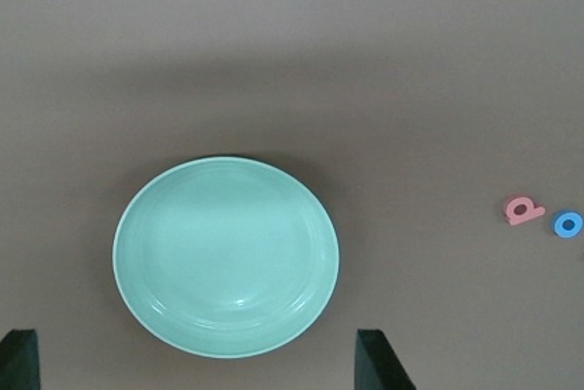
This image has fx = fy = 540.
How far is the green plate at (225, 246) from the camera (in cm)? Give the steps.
True span ≈ 19.7 cm
Opposite edges: (114, 257), (337, 257)
Apparent span = 337 - 114 = 223 px
Depth = focal length * true span / apparent span = 540 * 19.7 / 223 = 47.7 cm
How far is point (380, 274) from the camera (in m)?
0.502
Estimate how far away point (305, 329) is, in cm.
52.1
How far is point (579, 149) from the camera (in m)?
0.466
